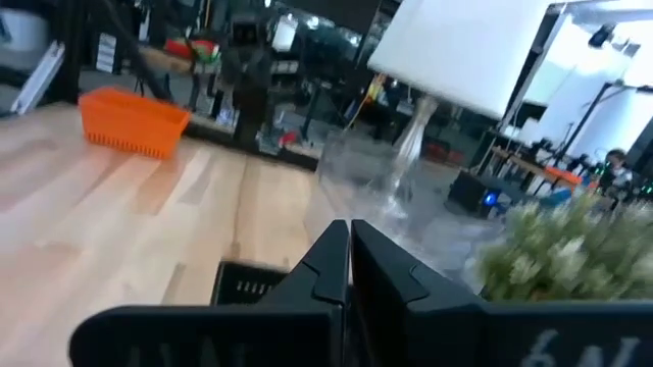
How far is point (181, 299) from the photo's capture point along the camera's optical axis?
12.68 inches

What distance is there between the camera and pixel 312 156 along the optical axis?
82.5 centimetres

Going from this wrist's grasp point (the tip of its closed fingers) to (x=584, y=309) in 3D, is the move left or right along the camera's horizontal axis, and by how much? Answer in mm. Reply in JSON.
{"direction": "right", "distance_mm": 17}

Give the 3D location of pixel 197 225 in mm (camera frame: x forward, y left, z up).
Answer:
(443, 170, -58)

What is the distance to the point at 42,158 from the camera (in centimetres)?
45.9

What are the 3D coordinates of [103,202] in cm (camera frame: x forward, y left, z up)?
(41.6, 28.0, -2.5)

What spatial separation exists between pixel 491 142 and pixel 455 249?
484.4cm

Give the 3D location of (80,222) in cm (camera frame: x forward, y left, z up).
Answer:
(36.9, 27.5, -4.5)

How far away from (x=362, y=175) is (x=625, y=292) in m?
0.454

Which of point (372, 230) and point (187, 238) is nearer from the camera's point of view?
point (372, 230)

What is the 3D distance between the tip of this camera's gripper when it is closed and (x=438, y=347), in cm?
6.2

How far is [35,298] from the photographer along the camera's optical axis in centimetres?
27.1

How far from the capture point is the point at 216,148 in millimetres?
723

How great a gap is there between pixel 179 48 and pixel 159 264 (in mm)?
1875

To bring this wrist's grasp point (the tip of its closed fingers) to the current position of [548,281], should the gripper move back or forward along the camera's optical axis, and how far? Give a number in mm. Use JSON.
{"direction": "forward", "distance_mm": 108}

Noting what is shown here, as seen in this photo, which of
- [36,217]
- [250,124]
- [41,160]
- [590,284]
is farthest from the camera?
[250,124]

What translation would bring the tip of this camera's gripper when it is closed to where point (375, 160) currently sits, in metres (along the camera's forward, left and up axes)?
(0.531, -0.087, 0.061)

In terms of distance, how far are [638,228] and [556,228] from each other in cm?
4.3

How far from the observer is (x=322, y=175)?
0.504 meters

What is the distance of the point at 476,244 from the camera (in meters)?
0.348

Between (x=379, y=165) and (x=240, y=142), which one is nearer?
(x=379, y=165)

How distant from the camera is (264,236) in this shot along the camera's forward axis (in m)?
0.475

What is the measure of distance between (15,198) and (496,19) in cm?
66.6

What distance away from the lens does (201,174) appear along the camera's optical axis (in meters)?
0.585

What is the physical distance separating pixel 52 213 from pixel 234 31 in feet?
1.206

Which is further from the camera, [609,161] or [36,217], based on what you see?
[609,161]

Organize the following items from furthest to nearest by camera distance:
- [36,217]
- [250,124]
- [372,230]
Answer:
[250,124] → [36,217] → [372,230]
